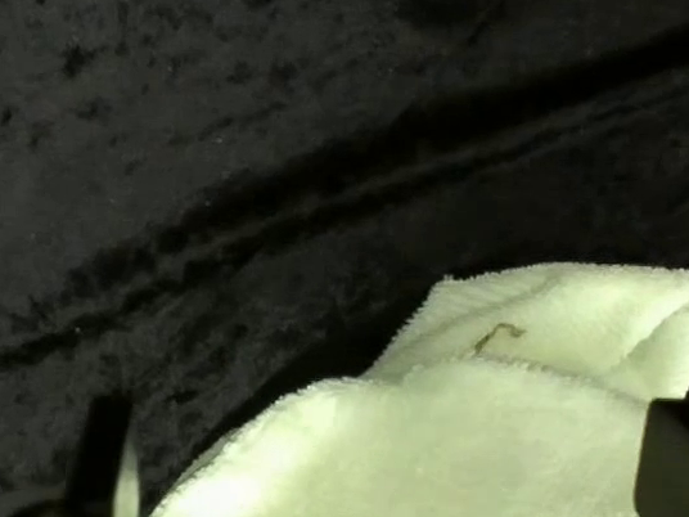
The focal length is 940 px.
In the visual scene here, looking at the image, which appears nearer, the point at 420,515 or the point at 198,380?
the point at 420,515

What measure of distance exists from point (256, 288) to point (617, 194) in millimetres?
104

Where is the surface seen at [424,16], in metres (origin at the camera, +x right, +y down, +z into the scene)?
(0.020, -0.063, 0.256)

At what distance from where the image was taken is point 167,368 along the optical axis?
0.287 m

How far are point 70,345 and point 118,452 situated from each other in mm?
161

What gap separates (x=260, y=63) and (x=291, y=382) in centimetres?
9.8

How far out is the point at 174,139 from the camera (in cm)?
26.3

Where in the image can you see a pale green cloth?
(454, 499)

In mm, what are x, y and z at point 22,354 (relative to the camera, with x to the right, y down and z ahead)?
(-100, 30, 283)

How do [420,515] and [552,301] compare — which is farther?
[552,301]

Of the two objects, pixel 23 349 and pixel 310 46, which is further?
pixel 23 349

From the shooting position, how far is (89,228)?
0.888ft

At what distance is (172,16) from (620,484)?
0.528 feet

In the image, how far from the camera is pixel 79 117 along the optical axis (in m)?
0.260

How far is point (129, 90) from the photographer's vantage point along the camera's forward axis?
258mm

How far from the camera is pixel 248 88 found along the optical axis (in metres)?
0.260

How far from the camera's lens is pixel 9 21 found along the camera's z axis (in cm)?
25.0

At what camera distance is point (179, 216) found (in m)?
0.271
